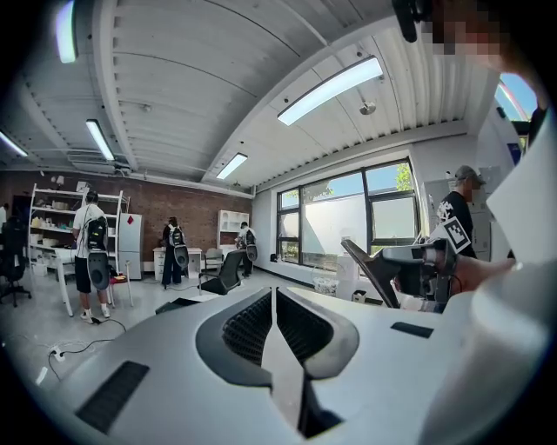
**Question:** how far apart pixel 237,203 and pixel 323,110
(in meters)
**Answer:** 3.780 meters

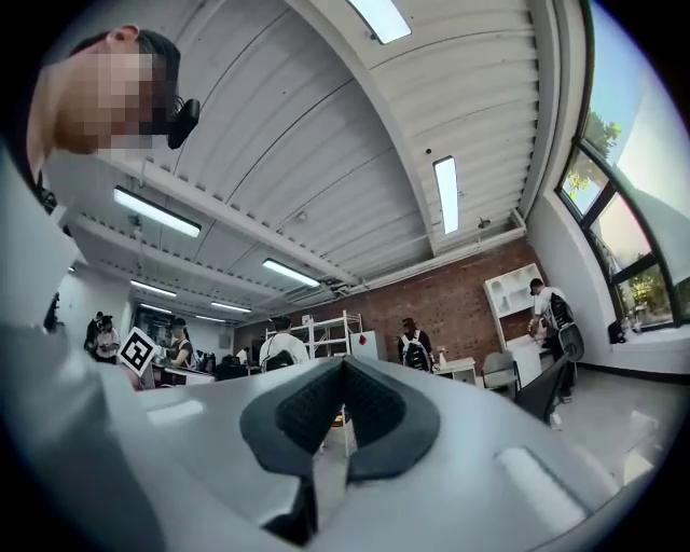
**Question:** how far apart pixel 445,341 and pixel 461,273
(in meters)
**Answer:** 1.315 meters

